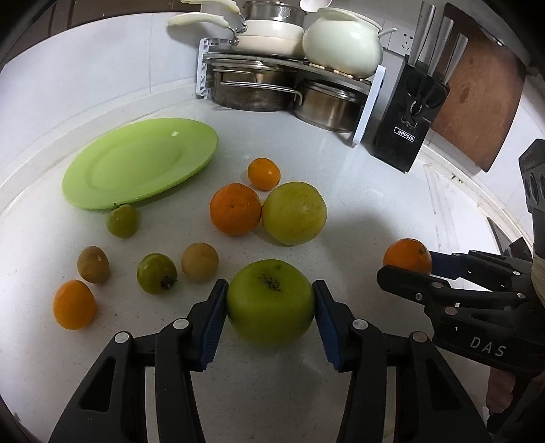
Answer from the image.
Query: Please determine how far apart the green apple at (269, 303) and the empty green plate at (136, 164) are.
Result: 24cm
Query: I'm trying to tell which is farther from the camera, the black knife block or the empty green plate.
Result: the black knife block
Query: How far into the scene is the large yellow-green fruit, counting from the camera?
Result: 15cm
